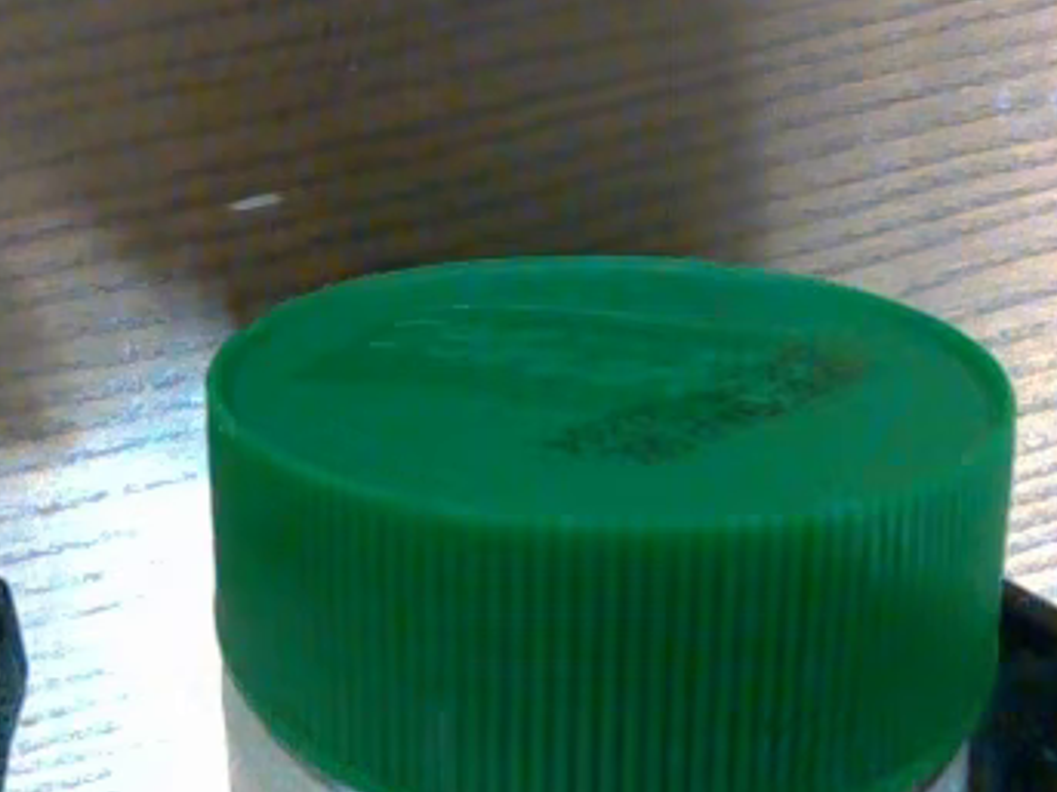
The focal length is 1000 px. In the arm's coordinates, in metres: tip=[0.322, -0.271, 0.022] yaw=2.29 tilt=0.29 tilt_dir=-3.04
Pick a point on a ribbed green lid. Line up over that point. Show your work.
Ribbed green lid: pixel (614, 479)
Where the gripper would land: (428, 507)
Error right in the picture: about 0.005 m
Error up in the picture: about 0.026 m
Picture right, in the arm's axes = (cos(yaw), sin(yaw)) = (cos(2.29), sin(2.29)) = (-0.659, 0.752)
Picture up, in the arm's axes = (-sin(yaw), cos(yaw)) = (-0.752, -0.659)
Move = error right * picture right + error up * picture up = 0.005 * (-0.659, 0.752) + 0.026 * (-0.752, -0.659) = (-0.023, -0.013) m
Target = tip + move = (0.322, -0.271) + (-0.023, -0.013) = (0.299, -0.284) m
Distance to move = sqrt((-0.023)^2 + (-0.013)^2) = 0.026 m
Lined up before moving (within 0.02 m)? 0.026 >= 0.02, so no
